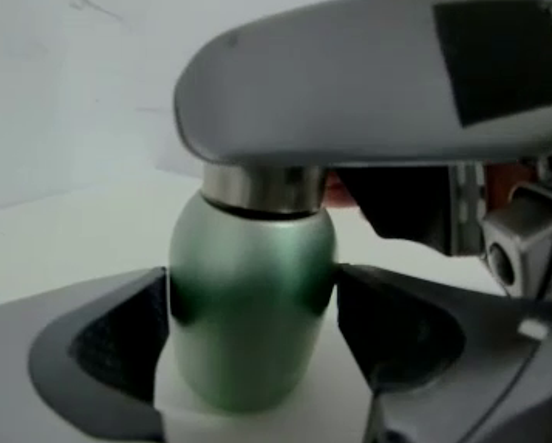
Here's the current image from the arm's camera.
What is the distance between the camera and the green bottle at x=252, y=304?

10.2cm

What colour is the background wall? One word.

White

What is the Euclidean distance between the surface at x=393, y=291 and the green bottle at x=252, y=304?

5.7cm

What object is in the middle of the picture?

It is a bottle with a metallic top.

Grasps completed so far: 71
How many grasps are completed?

71 grasps have been completed so far.

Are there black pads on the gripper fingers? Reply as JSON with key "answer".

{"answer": "yes"}

